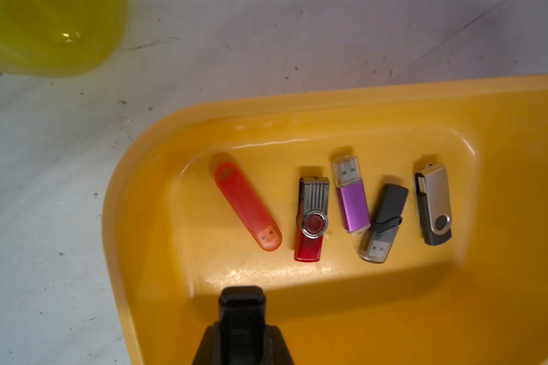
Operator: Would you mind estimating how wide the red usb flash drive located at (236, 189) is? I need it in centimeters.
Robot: 1.7cm.
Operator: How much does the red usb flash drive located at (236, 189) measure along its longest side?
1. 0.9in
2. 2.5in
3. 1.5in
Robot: 2. 2.5in
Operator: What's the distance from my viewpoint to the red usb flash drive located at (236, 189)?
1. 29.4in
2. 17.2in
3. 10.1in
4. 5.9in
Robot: 4. 5.9in
